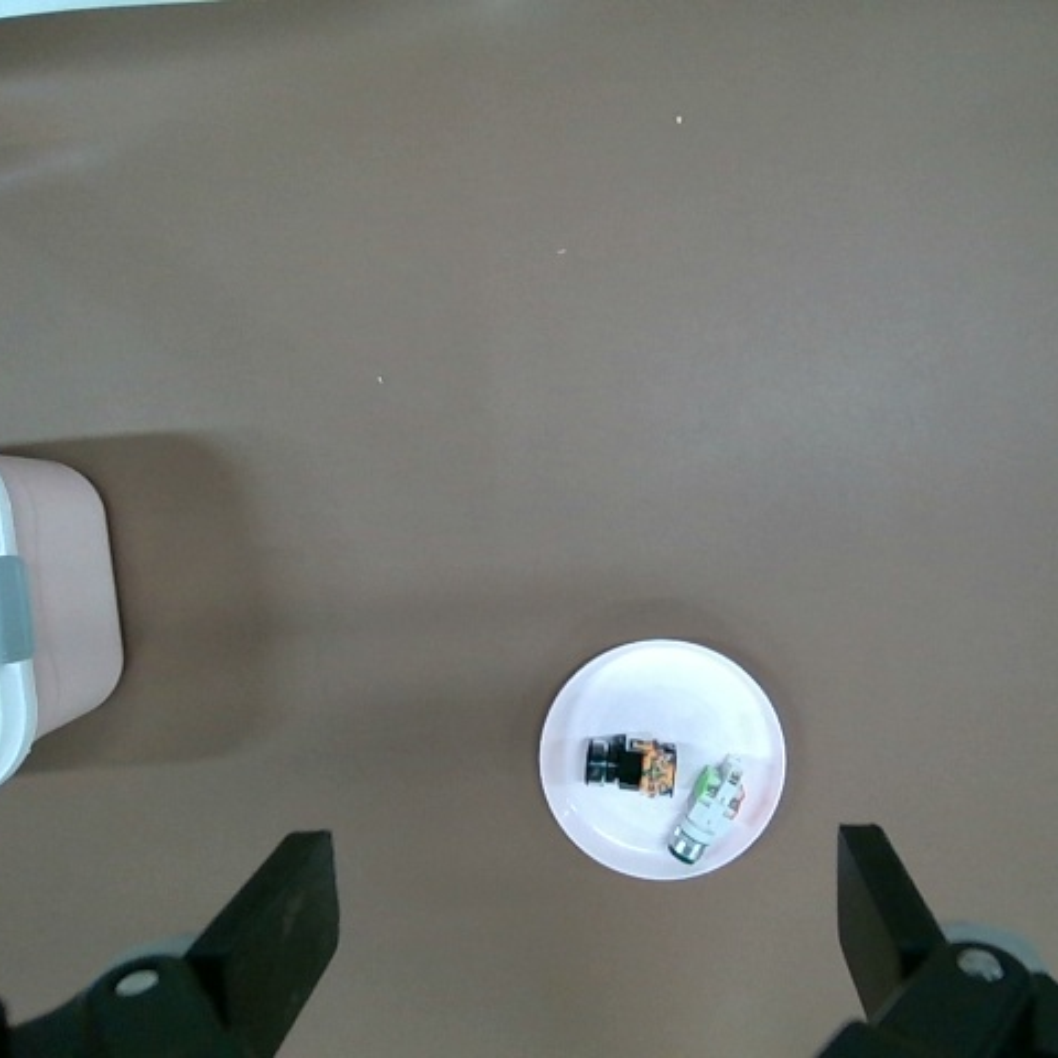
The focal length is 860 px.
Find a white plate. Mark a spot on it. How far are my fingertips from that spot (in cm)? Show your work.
Where the fingertips would meet: pixel (585, 843), depth ~ 16.4 cm
White plate: pixel (677, 693), depth ~ 65.0 cm
Ahead = object depth - fingertip depth = 65.0 - 16.4 = 48.6 cm
Right of the fingertips ~ 3.8 cm
Down from the fingertips ~ 6.2 cm
Distance = sqrt(ahead**2 + right**2 + down**2) = sqrt(48.6**2 + 3.8**2 + 6.2**2) = 49.1 cm
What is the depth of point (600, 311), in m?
0.64
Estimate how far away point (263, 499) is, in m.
0.66
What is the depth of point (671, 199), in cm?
63.2
